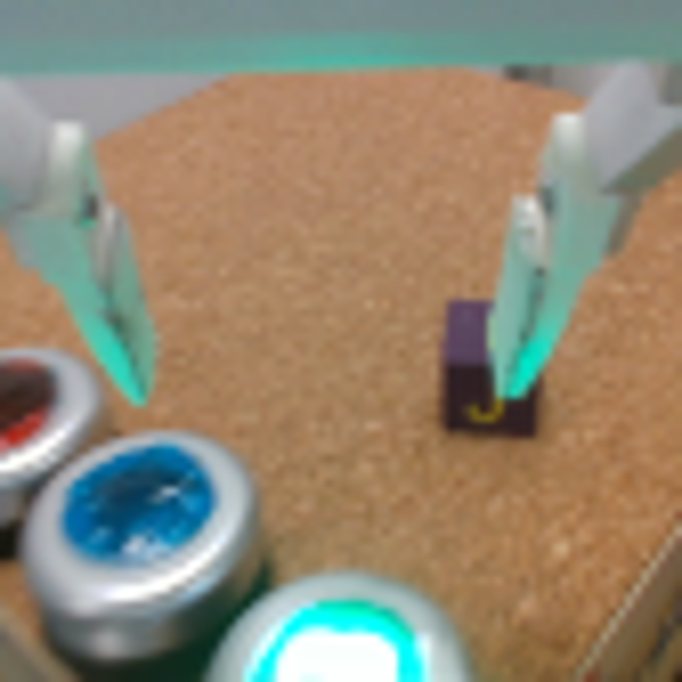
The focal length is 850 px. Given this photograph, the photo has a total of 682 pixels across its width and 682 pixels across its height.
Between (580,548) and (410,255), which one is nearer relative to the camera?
(580,548)

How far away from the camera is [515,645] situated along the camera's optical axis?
246 mm

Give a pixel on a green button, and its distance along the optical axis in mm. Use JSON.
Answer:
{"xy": [369, 637], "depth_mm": 210}

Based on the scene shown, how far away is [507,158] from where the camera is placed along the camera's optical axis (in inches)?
18.25

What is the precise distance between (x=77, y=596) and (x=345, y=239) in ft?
0.764

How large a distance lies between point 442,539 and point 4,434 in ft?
0.476

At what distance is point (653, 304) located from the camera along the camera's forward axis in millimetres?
360

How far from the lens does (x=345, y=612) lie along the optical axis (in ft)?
0.708

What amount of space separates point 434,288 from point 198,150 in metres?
0.197

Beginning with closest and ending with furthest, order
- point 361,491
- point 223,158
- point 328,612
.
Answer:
1. point 328,612
2. point 361,491
3. point 223,158

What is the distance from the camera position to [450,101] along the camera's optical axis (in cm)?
52.3

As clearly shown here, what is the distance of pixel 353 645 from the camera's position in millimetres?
209

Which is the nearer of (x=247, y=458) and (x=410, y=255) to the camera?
(x=247, y=458)

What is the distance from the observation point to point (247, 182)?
1.536ft

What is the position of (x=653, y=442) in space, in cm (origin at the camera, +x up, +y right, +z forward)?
(-3.5, 10.6, 30.1)

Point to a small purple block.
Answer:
(491, 361)

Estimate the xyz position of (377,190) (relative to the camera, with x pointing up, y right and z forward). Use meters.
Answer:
(0.080, 0.015, 0.450)

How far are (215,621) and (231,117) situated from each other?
0.367m

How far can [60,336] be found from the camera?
0.376 meters
